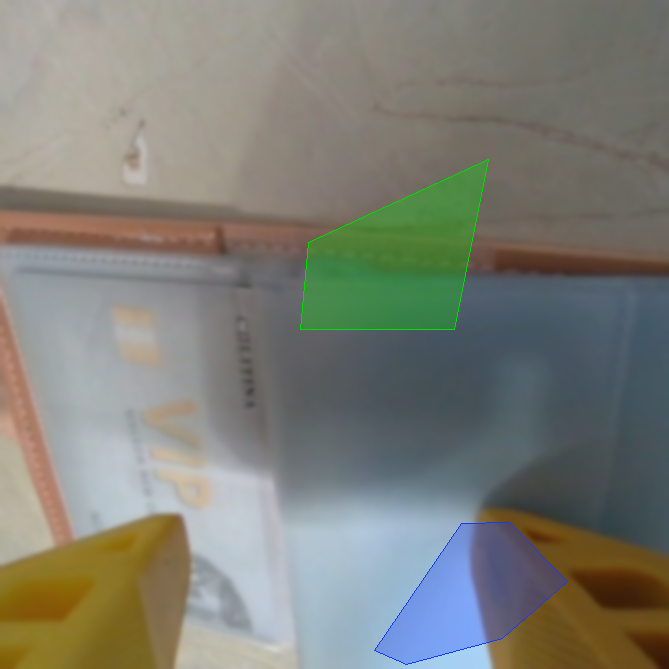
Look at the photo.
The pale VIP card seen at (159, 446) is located 4 centimeters from the end effector's fingertips.
